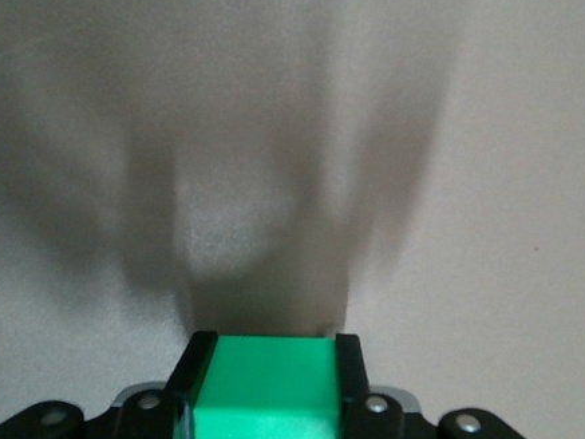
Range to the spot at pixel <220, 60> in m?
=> 0.136 m
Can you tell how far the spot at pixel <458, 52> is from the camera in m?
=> 0.143 m
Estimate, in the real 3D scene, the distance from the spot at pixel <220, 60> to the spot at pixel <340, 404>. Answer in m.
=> 0.093 m
